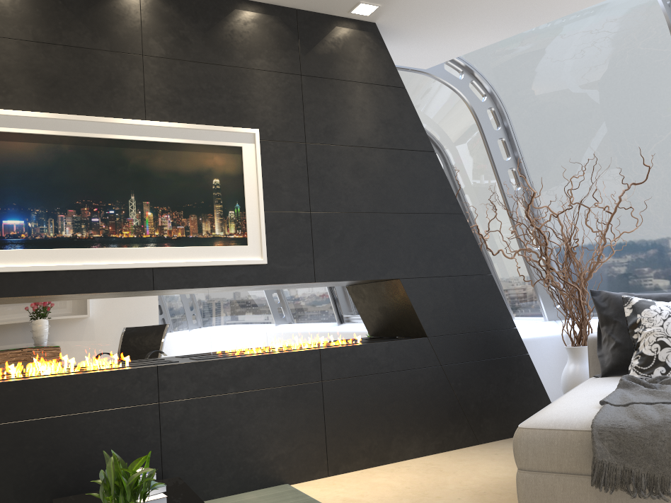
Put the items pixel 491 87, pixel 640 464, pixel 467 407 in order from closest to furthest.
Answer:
1. pixel 640 464
2. pixel 467 407
3. pixel 491 87

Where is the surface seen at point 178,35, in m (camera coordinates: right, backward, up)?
(-0.90, -3.60, 1.23)

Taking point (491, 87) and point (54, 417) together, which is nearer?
point (54, 417)

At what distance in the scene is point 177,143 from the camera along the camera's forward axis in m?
3.52

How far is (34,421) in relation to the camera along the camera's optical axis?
9.96 ft

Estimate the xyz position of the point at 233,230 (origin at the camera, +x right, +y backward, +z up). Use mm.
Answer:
(-584, -3615, 122)

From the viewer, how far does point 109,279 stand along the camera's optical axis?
3.27m

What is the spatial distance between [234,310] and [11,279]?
1.32 metres

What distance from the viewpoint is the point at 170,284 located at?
342 centimetres

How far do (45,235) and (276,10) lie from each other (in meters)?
1.94

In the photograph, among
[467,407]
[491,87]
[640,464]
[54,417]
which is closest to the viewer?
[640,464]

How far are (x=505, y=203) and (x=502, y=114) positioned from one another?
2.89 ft

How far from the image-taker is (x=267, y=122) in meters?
3.80

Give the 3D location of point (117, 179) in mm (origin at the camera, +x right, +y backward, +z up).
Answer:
(-1157, -3344, 384)

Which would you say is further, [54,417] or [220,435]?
[220,435]

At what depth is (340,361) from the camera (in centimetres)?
384

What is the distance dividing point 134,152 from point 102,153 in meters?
0.16

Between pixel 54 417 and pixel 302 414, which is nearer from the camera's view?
pixel 54 417

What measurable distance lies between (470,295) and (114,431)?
8.07ft

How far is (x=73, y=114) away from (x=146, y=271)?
90cm

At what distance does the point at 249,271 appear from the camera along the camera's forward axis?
3.64m

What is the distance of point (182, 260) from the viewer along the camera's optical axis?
3.45 metres

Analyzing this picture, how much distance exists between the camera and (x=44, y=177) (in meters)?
3.18
